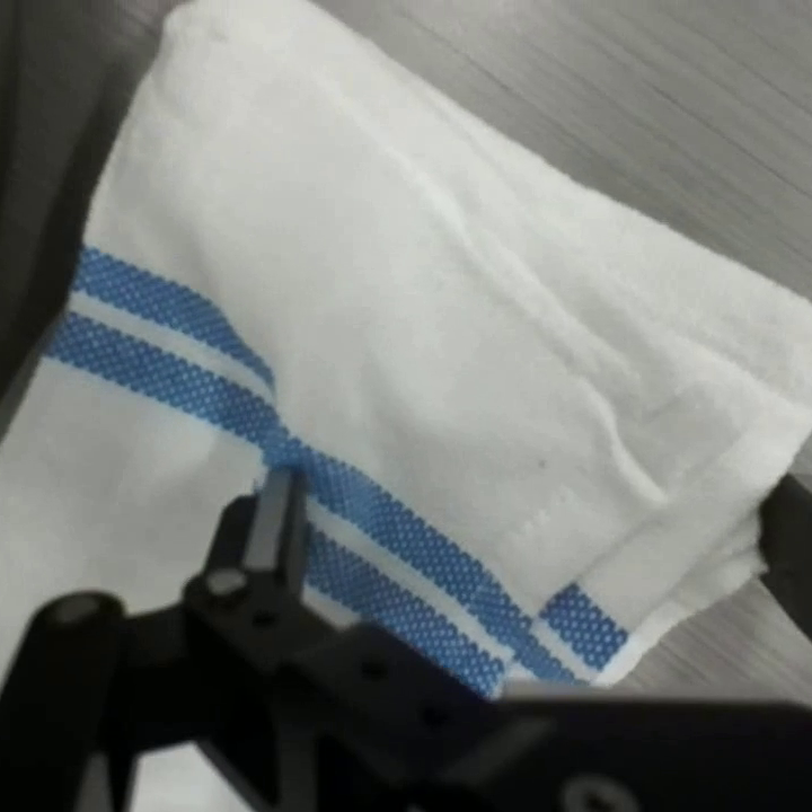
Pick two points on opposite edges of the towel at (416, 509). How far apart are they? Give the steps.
Actual size ≈ 13.2 cm
Endpoints: (56, 330), (664, 632)
Apparent size = √((664 - 56)² + (632 - 330)²) = 679 px
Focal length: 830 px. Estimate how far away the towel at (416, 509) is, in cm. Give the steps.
Distance = focal length · actual size / apparent size = 830 · 13.2 / 679 = 16.1 cm
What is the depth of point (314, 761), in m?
0.095
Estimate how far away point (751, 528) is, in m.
0.158
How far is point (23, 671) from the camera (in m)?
0.094
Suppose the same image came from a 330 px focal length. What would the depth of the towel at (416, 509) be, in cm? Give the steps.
Distance = focal length · actual size / apparent size = 330 · 13.2 / 679 = 6.4 cm
